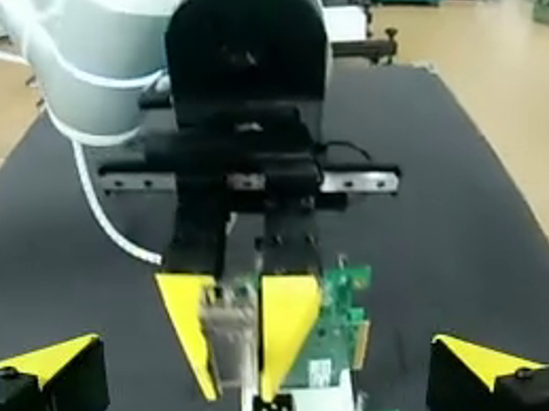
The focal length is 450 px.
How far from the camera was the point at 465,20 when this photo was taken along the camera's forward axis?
3106 mm

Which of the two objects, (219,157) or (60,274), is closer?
(219,157)

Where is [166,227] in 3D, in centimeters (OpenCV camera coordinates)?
(-11.3, 2.4, 45.8)

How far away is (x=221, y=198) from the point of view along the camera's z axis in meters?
0.193

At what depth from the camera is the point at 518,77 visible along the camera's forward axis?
2.294m

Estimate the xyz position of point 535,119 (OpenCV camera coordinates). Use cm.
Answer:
(129.7, -41.8, 193.5)

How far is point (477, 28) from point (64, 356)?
3528mm

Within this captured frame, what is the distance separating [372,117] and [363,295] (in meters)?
0.301

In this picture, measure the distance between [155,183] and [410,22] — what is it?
3356 millimetres

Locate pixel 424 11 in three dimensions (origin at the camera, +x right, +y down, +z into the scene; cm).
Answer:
(123.2, -158.7, 328.7)

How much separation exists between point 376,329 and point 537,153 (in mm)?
1783

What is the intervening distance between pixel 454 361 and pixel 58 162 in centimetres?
59.2

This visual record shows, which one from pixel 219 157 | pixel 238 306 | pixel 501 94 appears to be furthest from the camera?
pixel 501 94

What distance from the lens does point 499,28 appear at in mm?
2948

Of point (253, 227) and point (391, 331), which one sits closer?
point (391, 331)

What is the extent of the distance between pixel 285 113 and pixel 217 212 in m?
0.054

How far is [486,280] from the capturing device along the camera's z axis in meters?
0.367

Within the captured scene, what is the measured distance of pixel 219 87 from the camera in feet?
0.621

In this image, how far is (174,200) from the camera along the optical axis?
19.40 inches

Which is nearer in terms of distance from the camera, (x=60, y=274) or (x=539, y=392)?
(x=539, y=392)

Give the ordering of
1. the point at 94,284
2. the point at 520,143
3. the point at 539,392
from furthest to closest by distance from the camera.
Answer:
the point at 520,143
the point at 94,284
the point at 539,392

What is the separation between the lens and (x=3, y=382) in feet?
0.221

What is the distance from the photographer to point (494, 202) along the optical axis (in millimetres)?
444
